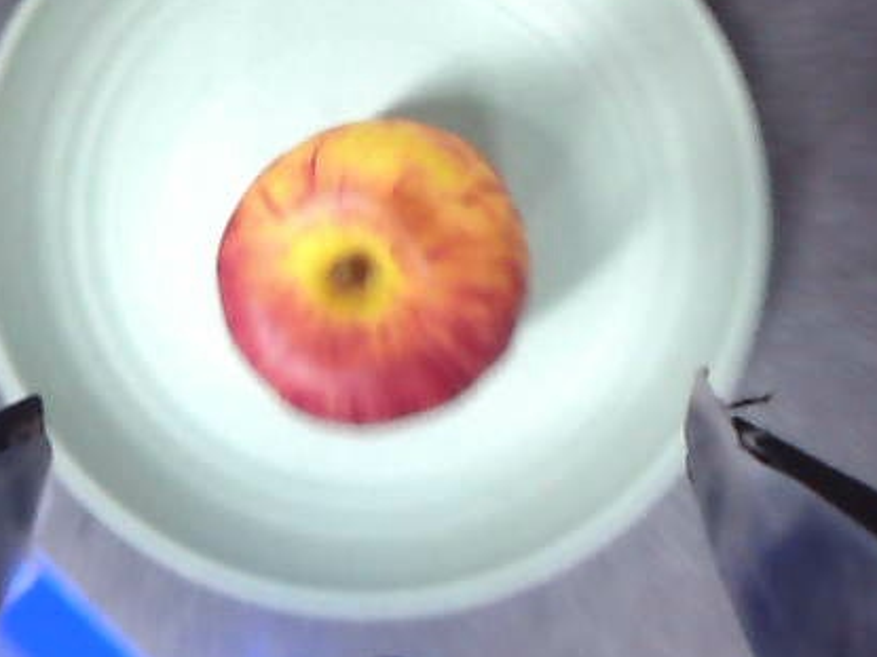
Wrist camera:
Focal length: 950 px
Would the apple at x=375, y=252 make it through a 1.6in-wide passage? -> No.
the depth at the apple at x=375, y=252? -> 7.7in.
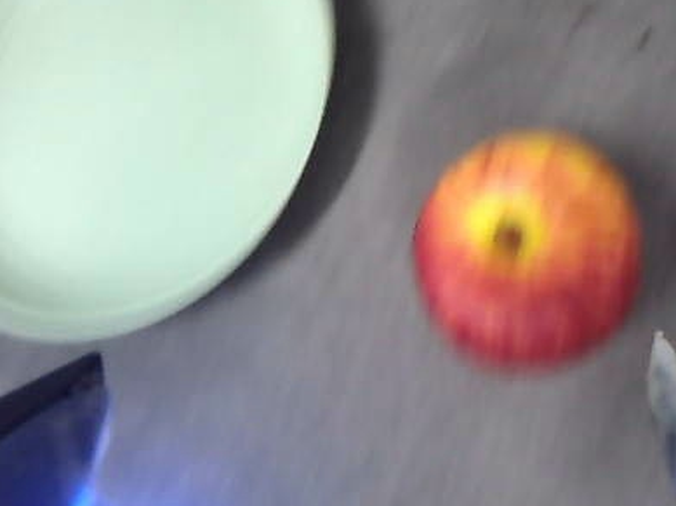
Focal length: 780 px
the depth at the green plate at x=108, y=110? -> 13.7in.
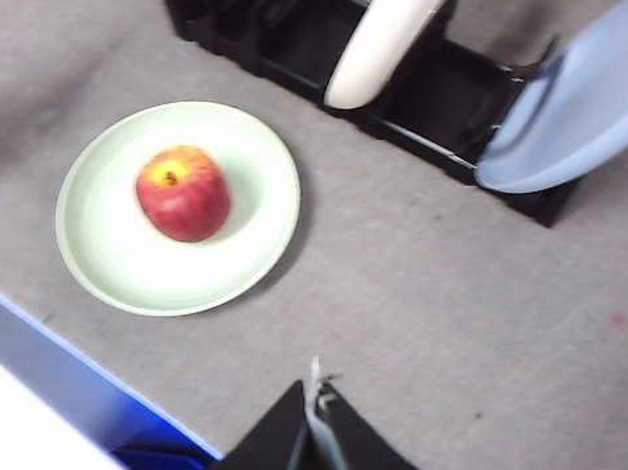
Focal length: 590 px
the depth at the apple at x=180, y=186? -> 17.7in.
